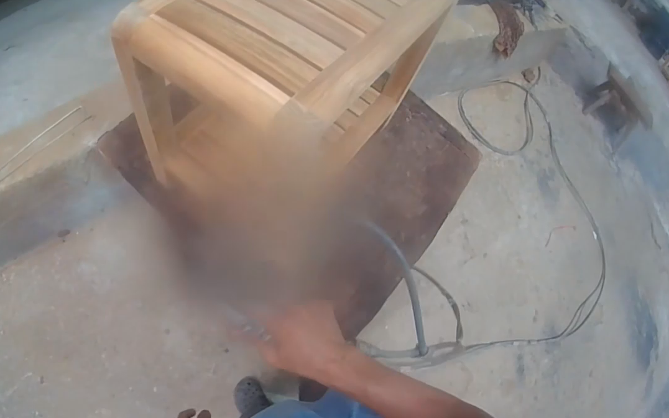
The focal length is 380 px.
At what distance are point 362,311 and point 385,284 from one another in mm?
75

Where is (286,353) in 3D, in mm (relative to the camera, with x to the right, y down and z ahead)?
(-46, 152, 381)

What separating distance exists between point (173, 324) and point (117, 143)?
0.75 metres

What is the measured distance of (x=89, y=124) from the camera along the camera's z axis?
927 millimetres

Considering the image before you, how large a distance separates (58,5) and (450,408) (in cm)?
256.4

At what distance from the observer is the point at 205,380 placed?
1193 mm

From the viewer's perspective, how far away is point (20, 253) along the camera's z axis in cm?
112.7

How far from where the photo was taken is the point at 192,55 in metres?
0.37

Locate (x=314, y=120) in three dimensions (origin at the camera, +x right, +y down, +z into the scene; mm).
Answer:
(-18, -87, 370)

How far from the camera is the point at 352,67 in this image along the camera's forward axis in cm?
41.6

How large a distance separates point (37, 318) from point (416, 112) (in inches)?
59.82

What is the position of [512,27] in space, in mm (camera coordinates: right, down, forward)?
(1078, -1038, 1858)

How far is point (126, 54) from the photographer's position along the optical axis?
40.7 cm

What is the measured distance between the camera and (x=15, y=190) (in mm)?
849

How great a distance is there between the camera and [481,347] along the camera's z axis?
5.038ft

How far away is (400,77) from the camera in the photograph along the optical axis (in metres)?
0.79

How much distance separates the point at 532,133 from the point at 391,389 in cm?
231.1
